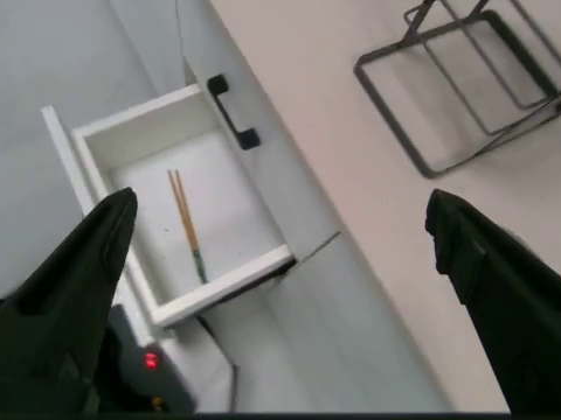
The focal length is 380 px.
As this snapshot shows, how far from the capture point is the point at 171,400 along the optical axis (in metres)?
0.729

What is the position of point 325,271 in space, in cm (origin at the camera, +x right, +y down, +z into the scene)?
(4.7, 6.6, 41.3)

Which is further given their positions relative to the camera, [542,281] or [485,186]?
[485,186]

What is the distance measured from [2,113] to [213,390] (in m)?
0.985

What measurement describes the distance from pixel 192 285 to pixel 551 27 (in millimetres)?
585

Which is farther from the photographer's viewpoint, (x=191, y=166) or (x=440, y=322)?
(x=191, y=166)

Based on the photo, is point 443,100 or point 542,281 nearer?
point 542,281

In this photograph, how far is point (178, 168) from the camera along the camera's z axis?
27.88 inches

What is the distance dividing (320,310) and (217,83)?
0.313 m

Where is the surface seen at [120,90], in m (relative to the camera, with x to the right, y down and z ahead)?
(-0.475, -0.354, 1.101)

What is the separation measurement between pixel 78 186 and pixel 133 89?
69.5 centimetres

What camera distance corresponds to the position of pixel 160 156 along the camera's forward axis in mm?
709

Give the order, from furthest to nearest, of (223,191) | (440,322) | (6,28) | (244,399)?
(6,28), (244,399), (223,191), (440,322)

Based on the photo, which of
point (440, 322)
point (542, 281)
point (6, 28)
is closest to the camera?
point (542, 281)

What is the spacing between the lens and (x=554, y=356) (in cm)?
7.1

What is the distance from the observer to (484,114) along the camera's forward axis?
33.6cm

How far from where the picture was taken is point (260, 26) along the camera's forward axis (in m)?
0.334

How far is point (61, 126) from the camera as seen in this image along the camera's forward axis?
53.6 centimetres

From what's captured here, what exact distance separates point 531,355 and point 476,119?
0.286 metres

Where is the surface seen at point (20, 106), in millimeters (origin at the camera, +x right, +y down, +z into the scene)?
(-765, -304, 1068)

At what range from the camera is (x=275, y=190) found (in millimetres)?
456

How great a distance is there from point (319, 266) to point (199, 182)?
36.1cm

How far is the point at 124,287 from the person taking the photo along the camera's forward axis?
19.06 inches
